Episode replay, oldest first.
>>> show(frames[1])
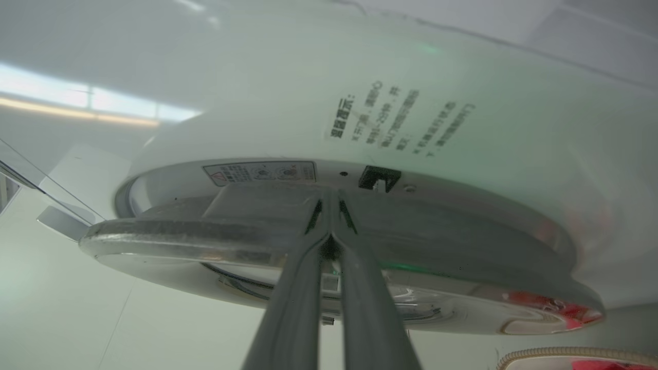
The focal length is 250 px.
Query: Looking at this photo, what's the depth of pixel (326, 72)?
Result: 85 mm
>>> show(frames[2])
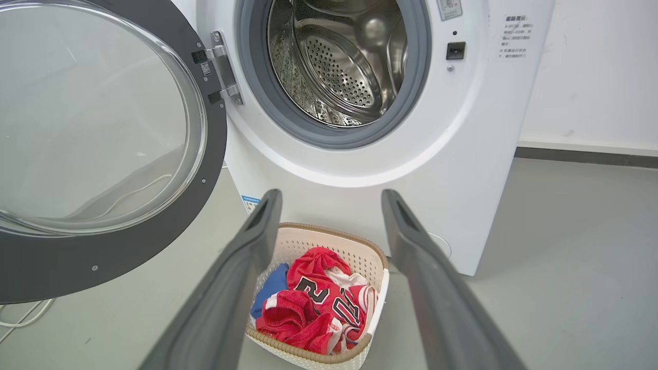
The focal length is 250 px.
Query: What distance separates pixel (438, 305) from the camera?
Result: 64 mm
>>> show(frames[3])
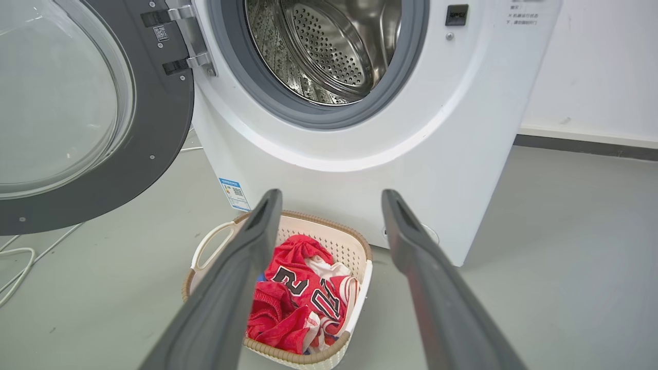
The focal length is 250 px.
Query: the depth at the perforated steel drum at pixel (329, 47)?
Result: 740 mm
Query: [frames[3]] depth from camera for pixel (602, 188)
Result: 694 mm
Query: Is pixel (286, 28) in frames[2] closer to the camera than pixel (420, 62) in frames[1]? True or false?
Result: false
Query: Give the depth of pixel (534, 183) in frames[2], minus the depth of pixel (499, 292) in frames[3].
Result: 296 mm
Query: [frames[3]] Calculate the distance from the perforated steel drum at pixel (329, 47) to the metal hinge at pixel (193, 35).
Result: 411 mm
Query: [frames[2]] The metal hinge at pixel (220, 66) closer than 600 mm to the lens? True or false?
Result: true
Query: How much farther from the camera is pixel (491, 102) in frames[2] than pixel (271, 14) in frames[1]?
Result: 274 mm
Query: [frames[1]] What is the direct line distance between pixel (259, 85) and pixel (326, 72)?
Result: 25 mm
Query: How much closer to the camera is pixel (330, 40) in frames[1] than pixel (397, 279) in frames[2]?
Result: 536 mm
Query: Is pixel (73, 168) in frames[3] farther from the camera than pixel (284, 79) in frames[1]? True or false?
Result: true
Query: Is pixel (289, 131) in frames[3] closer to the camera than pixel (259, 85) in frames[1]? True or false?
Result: false
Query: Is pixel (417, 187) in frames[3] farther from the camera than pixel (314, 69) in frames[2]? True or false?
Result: false
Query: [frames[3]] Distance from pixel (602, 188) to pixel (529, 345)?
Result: 575 mm
